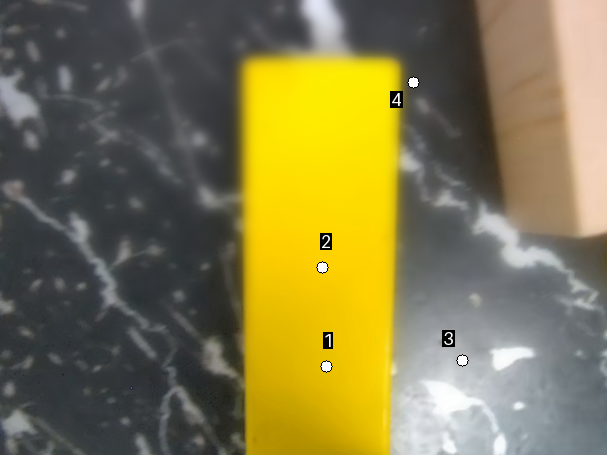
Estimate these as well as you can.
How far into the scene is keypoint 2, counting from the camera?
about 7.3 centimeters
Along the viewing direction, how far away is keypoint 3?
about 9.5 centimeters
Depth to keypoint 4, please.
about 9.1 centimeters
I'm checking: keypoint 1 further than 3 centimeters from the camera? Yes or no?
yes
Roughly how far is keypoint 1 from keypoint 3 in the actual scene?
about 4.1 centimeters
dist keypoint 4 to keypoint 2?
about 4.6 centimeters
